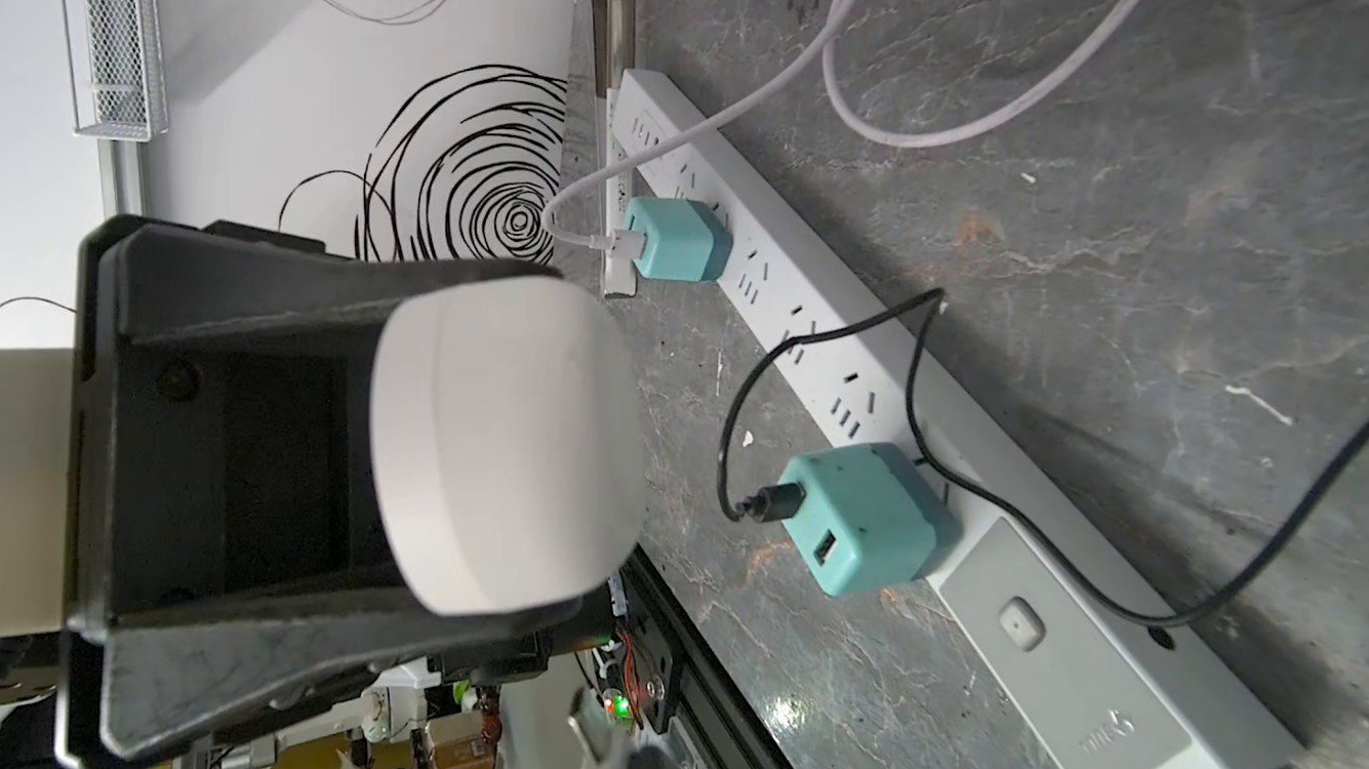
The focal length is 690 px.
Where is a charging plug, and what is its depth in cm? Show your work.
Pixel: (869, 527)
Opposite edges: (799, 550), (922, 478)
Size in pixels = sqrt((922 - 799)**2 + (550 - 478)**2) = 143 px
Physical size ~ 5.4 cm
Distance from the camera = focal length * physical size / size in pixels = 690 * 5.4 / 143 = 26.1 cm
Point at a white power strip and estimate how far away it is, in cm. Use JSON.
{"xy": [1156, 732], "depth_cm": 18.6}
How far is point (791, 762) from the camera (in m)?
0.363
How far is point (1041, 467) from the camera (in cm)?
23.9
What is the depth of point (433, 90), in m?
0.691
